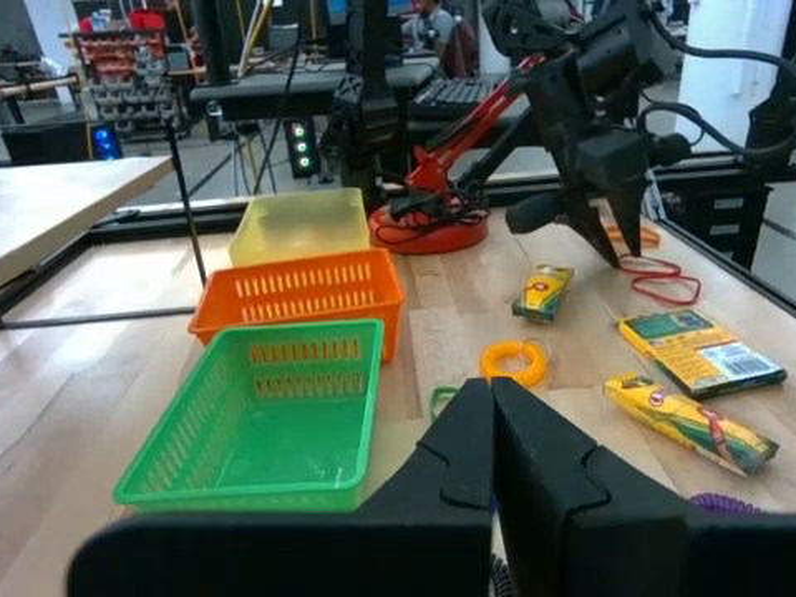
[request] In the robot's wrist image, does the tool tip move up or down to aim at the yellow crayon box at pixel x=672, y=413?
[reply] down
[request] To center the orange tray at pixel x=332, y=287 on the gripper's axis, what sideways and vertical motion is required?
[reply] 10.9 centimeters left, 9.4 centimeters down
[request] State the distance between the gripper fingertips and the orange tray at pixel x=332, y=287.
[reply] roughly 38.5 centimeters
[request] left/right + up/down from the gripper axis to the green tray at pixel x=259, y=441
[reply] 12.9 centimeters left, 14.6 centimeters down
